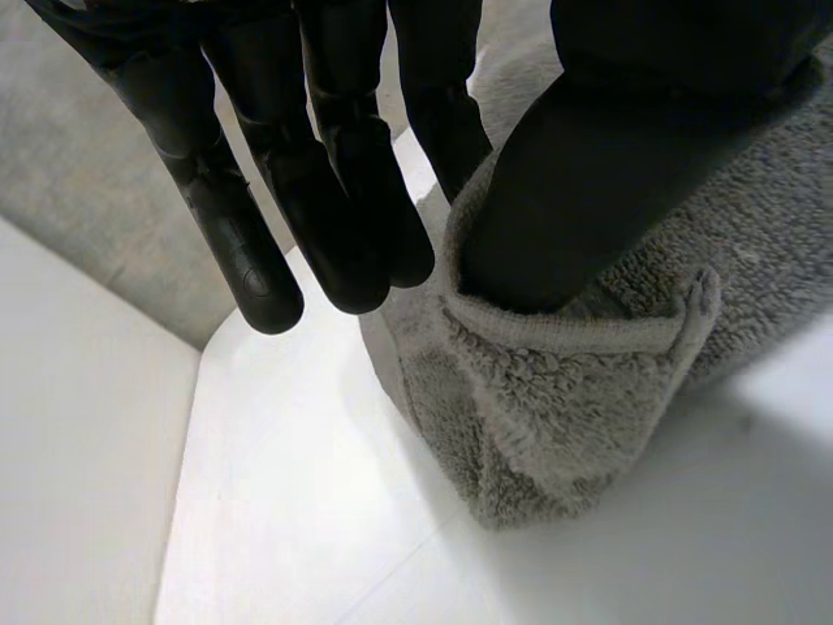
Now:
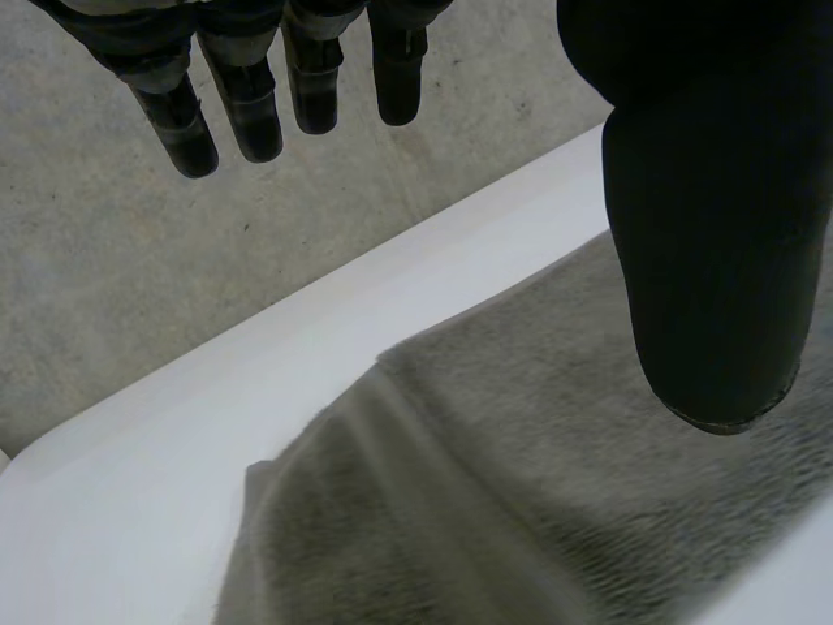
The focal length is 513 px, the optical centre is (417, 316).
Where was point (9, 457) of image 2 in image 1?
[200, 350]
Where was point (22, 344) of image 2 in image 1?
[176, 256]
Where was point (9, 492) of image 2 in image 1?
[214, 369]
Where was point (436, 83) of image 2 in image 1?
out of view
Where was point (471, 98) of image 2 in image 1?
out of view
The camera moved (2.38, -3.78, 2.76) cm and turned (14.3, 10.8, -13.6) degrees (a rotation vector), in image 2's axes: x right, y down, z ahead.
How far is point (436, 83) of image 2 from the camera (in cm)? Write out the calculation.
Match in image 1: out of view, so can't triangulate
Estimated depth ~ 67.4 cm
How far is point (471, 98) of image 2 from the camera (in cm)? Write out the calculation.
Match in image 1: out of view, so can't triangulate
Estimated depth ~ 69.9 cm
